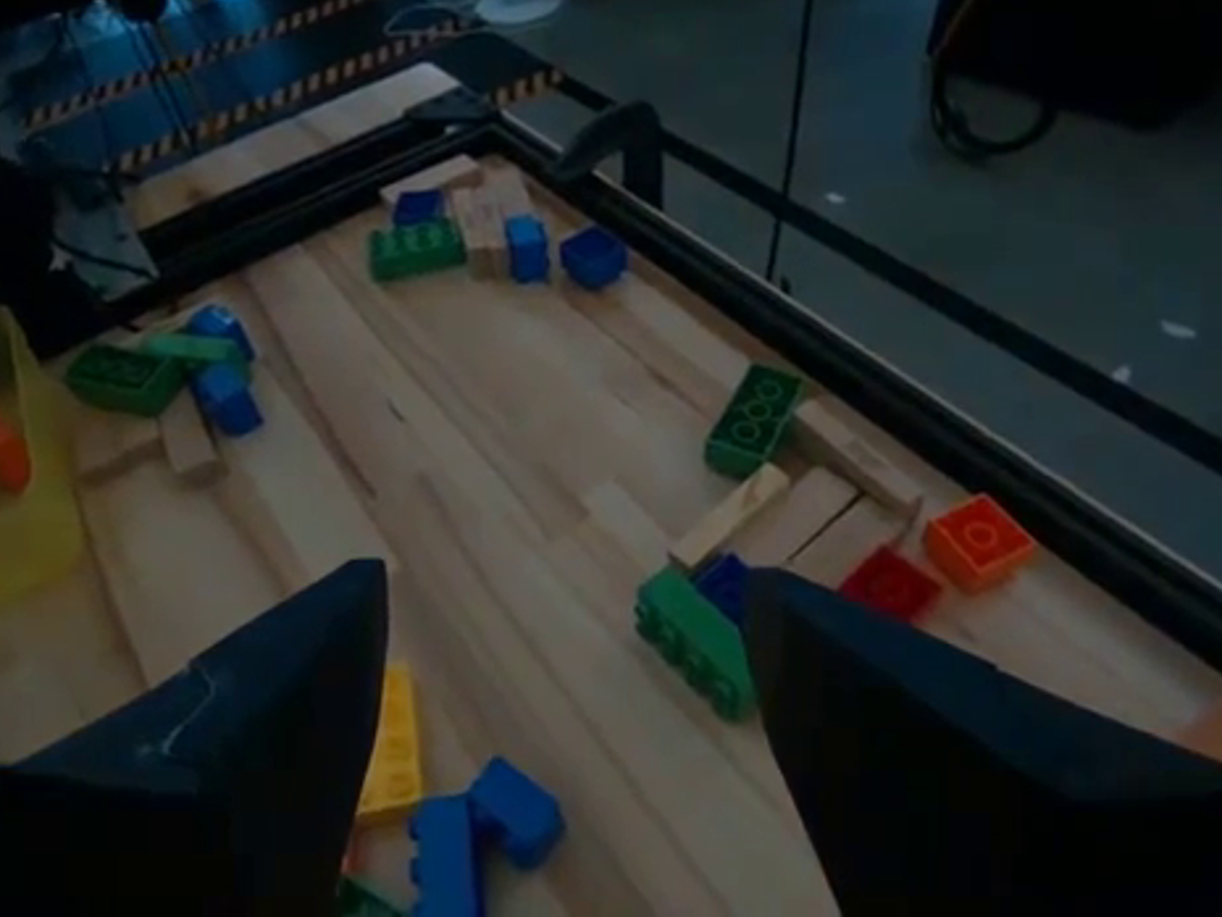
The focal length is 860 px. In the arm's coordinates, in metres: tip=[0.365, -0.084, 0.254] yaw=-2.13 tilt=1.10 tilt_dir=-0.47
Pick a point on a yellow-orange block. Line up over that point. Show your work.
Yellow-orange block: at (390, 797)
Spot straight below the gripper: below the picture
Gap right in the picture ≈ -0.095 m
Gap up in the picture ≈ 0.065 m
Picture right, in the arm's axes = (cos(yaw), sin(yaw)) = (cos(-2.13), sin(-2.13)) = (-0.531, -0.848)
Picture up, in the arm's axes = (-sin(yaw), cos(yaw)) = (0.848, -0.531)
Move = gap right * picture right + gap up * picture up = -0.095 * (-0.531, -0.848) + 0.065 * (0.848, -0.531) = (0.106, 0.046) m
Target = tip + move = (0.365, -0.084) + (0.106, 0.046) = (0.471, -0.038) m
Distance to move = sqrt(0.106^2 + 0.046^2) = 0.116 m
Already lined up (within 0.02 m)? 0.116 >= 0.02, so no
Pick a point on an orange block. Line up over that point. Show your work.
Orange block: at (978, 547)
Spot straight below the gripper: below the picture
Gap right in the picture ≈ 0.165 m
Gap up in the picture ≈ 0.164 m
Picture right, in the arm's axes = (cos(yaw), sin(yaw)) = (cos(-2.13), sin(-2.13)) = (-0.531, -0.848)
Picture up, in the arm's axes = (-sin(yaw), cos(yaw)) = (0.848, -0.531)
Move = gap right * picture right + gap up * picture up = 0.165 * (-0.531, -0.848) + 0.164 * (0.848, -0.531) = (0.051, -0.227) m
Target = tip + move = (0.365, -0.084) + (0.051, -0.227) = (0.416, -0.311) m
Distance to move = sqrt(0.051^2 + (-0.227)^2) = 0.233 m
Already lined up (within 0.02 m)? 0.233 >= 0.02, so no
